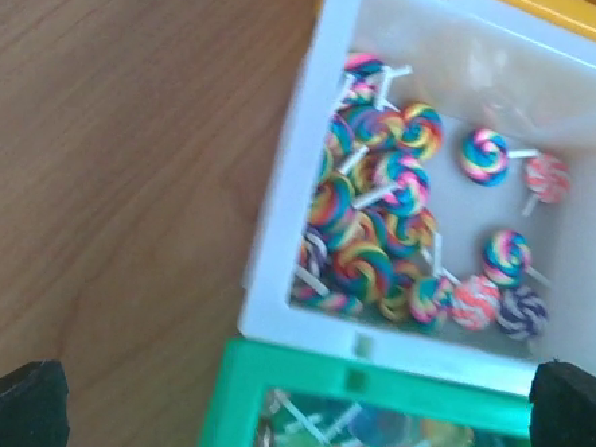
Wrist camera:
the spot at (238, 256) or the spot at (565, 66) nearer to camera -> the spot at (565, 66)
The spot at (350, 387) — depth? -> 14.7 cm
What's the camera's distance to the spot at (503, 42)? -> 18.0 cm
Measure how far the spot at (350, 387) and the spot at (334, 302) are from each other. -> 6.4 cm
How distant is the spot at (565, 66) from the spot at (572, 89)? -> 1.7 cm
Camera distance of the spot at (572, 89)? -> 19.8 cm
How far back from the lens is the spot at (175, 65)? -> 21.6 cm
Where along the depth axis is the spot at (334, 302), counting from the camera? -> 21.0 cm
